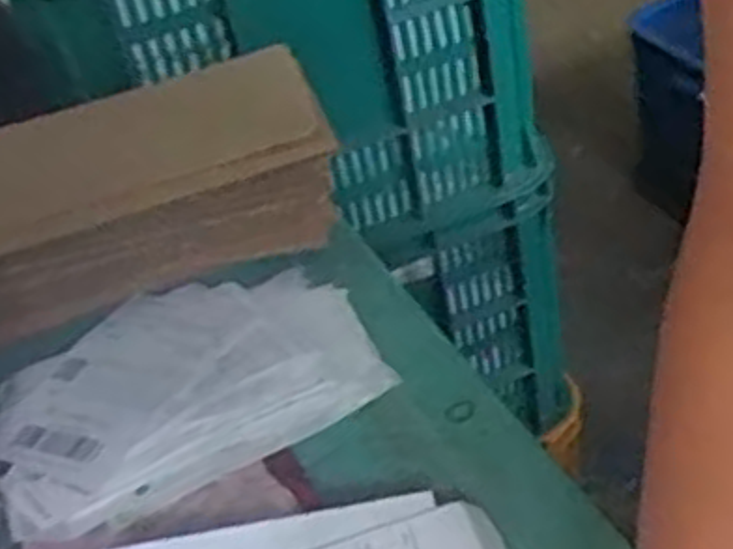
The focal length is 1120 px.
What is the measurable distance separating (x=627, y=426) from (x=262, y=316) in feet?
3.26

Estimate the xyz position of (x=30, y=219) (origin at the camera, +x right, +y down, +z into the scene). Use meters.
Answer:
(-0.189, -0.031, 0.661)

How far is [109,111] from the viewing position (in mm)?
731

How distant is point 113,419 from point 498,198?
0.44 metres

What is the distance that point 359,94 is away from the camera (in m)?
0.85

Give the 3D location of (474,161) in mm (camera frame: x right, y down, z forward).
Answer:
(88, -93, 919)

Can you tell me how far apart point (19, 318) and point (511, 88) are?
0.42 metres

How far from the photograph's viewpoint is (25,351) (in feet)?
2.29

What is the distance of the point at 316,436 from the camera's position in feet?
1.95

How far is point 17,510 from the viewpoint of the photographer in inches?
22.65

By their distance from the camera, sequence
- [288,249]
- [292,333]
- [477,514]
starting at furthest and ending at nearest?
[288,249] > [292,333] > [477,514]

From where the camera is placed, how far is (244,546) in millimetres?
514

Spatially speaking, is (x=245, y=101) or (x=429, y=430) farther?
(x=245, y=101)

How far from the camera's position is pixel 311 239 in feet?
2.37

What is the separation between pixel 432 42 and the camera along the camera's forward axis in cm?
84.2

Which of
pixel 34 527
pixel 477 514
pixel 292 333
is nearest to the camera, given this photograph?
pixel 477 514

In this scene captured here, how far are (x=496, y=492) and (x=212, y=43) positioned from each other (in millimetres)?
412

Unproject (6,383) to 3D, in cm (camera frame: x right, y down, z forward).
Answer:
(-21.1, 6.5, 68.1)

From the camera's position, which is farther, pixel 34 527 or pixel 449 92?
pixel 449 92

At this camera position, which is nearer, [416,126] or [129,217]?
[129,217]

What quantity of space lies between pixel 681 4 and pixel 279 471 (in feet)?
5.02

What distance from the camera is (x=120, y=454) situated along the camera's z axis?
58.6cm

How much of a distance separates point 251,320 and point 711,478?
372 mm
